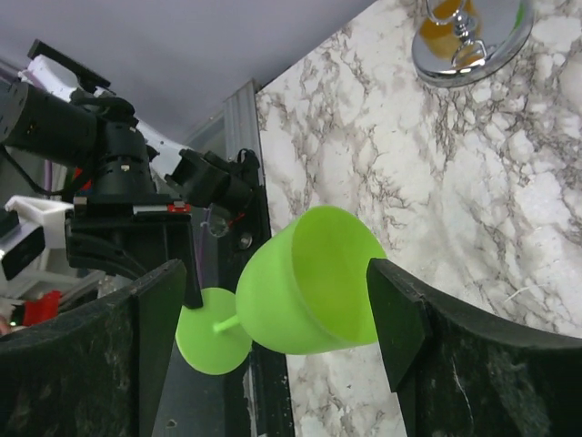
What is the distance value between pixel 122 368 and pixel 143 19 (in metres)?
0.720

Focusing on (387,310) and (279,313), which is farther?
(279,313)

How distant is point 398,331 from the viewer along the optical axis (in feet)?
0.356

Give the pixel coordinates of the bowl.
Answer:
[305, 282]

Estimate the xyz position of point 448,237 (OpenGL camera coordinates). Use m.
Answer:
(0.180, -0.020, -0.412)

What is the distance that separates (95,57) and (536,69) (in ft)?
2.423

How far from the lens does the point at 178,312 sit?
0.451 feet

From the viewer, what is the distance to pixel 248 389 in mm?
519

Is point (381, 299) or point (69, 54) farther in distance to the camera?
point (69, 54)

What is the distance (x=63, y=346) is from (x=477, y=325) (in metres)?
0.084

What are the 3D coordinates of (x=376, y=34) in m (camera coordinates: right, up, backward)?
(0.140, 0.308, -0.589)

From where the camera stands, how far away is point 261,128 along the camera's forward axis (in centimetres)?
70.7

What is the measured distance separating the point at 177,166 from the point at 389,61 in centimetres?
36.5

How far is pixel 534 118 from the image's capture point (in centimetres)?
39.3

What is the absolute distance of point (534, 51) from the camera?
417 mm

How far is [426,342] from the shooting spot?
0.087 metres

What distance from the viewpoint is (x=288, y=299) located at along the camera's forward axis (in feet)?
0.570

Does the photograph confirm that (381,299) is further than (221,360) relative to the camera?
No
